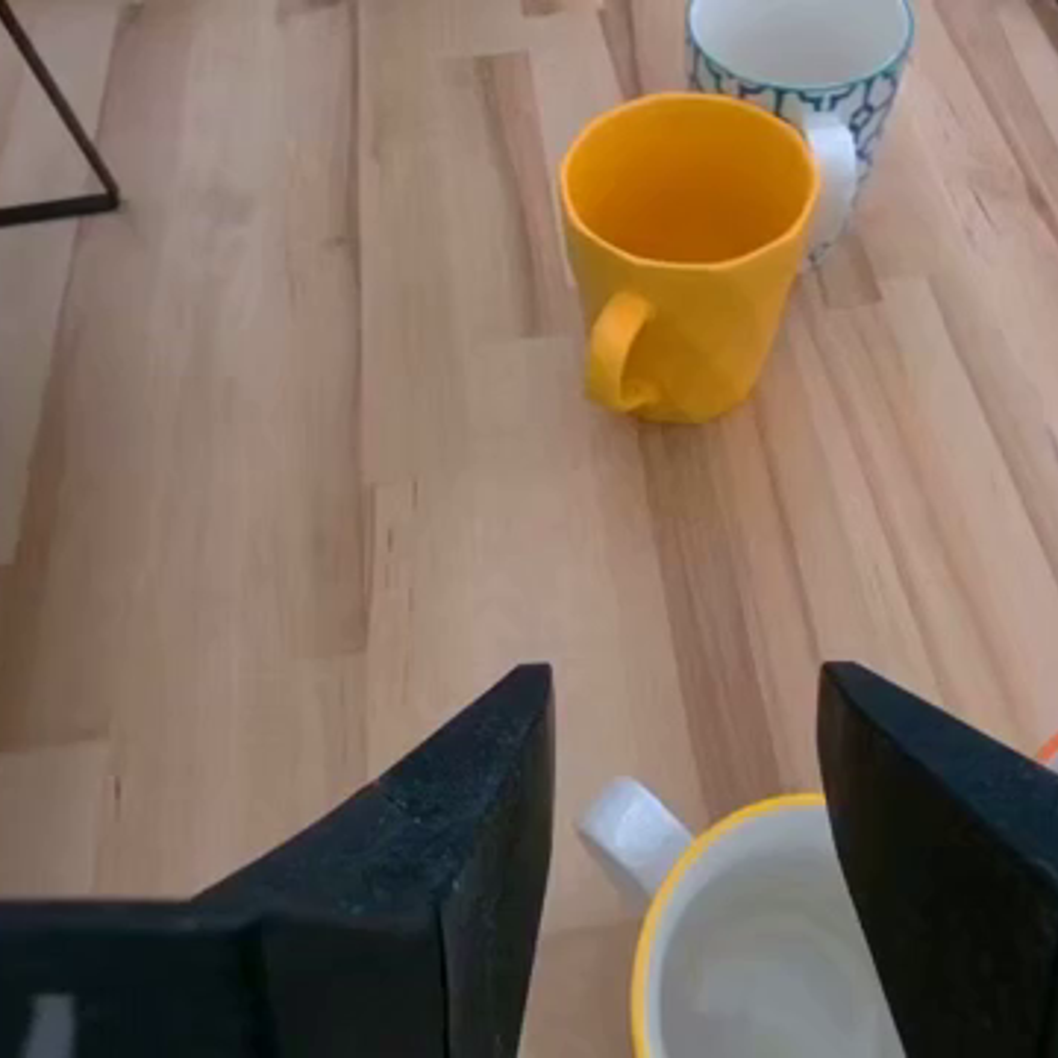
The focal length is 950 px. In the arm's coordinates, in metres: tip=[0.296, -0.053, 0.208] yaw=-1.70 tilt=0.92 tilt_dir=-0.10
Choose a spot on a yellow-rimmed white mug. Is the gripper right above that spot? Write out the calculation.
Yellow-rimmed white mug: pixel (753, 985)
Going straight down, the gripper lands at: (683, 895)
Offset right in the image ≈ 0.020 m
Offset up in the image ≈ -0.011 m
Image right, in the arm's axes = (cos(yaw), sin(yaw)) = (cos(-1.70), sin(-1.70)) = (-0.129, -0.992)
Image up, in the arm's axes = (-sin(yaw), cos(yaw)) = (0.992, -0.129)
Move = offset right × image right + offset up × image up = 0.020 × (-0.129, -0.992) + (-0.011) × (0.992, -0.129) = (-0.013, -0.018) m
New position = tip + move = (0.296, -0.053) + (-0.013, -0.018) = (0.283, -0.071) m
Distance to move = √((-0.013)² + (-0.018)²) = 0.022 m
Lined up (within 0.02 m)? 0.022 ≥ 0.02, so no
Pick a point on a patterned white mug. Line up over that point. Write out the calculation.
Patterned white mug: pixel (806, 57)
Going straight down, the gripper lands at: (683, 895)
Offset right in the image ≈ 0.055 m
Offset up in the image ≈ 0.298 m
Image right, in the arm's axes = (cos(yaw), sin(yaw)) = (cos(-1.70), sin(-1.70)) = (-0.129, -0.992)
Image up, in the arm's axes = (-sin(yaw), cos(yaw)) = (0.992, -0.129)
Move = offset right × image right + offset up × image up = 0.055 × (-0.129, -0.992) + 0.298 × (0.992, -0.129) = (0.289, -0.093) m
New position = tip + move = (0.296, -0.053) + (0.289, -0.093) = (0.585, -0.146) m
Distance to move = √(0.289² + (-0.093)²) = 0.304 m
Lined up already (within 0.02 m)? 0.304 ≥ 0.02, so no
